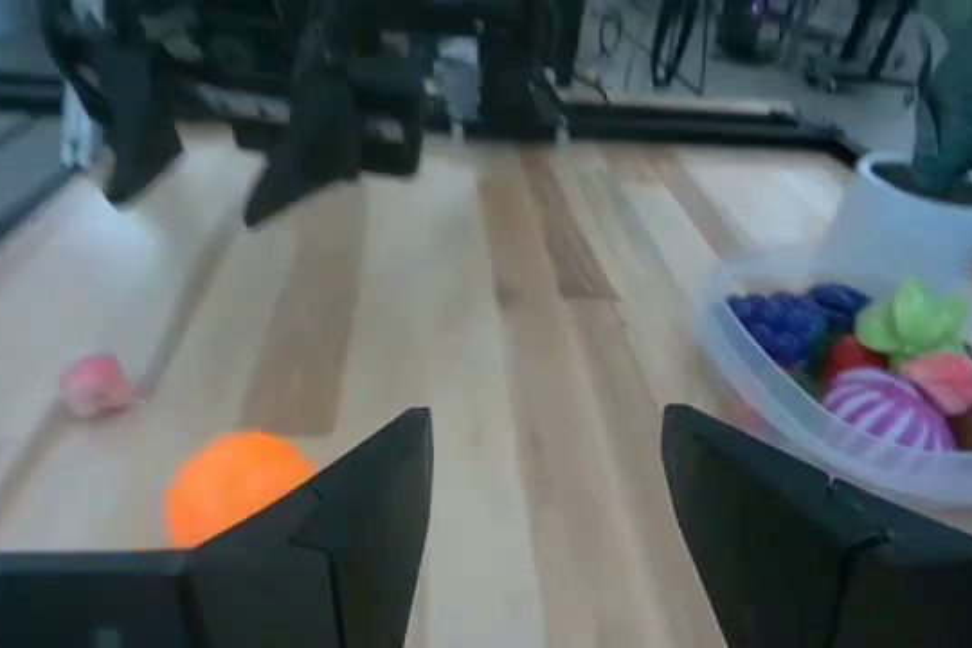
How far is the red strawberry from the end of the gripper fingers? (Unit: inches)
approx 10.0 inches
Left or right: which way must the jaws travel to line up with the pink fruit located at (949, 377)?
Going by the photo, right.
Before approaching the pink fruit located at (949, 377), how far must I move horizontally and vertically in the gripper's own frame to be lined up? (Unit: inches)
The gripper should go 7.4 inches to the right and 2.1 inches down.
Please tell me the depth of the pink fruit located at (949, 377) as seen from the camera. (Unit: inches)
The depth is 10.0 inches.
